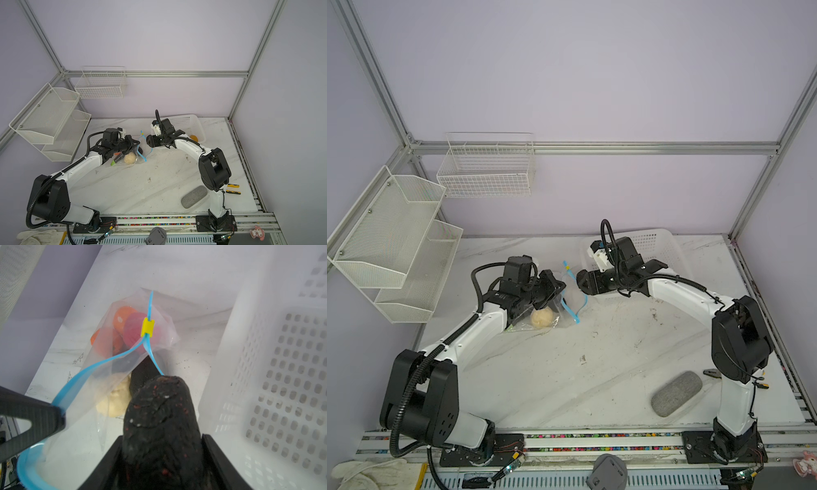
Q1. At what distance from the camera does the spot at 213,418 appear? I need it in inches. No need to be exact. Leave out the unit.
A1. 5

Q2. For this image, determine the depth of the spot at 221,285. I need it in inches. No need to be exact. Leave out the unit.
A2. 10

Q3. which one is more distant the spot at 256,442 or the spot at 238,317
A3. spot at 256,442

Q4. Can you tell if the spot at 27,310 is more than 40 inches away from the camera?
A4. No.

Q5. Which one's further back, the spot at 207,438 or the spot at 307,261?
A5. spot at 307,261

Q6. How long would a straight line from the spot at 307,261 to the spot at 238,317 be? I need it in inches. No need to be exact. Leave out the unit.
A6. 4

Q7. Between the spot at 256,442 and the spot at 207,438, how far is it? I need it in inches. No need to be exact. Leave out the unit.
A7. 6

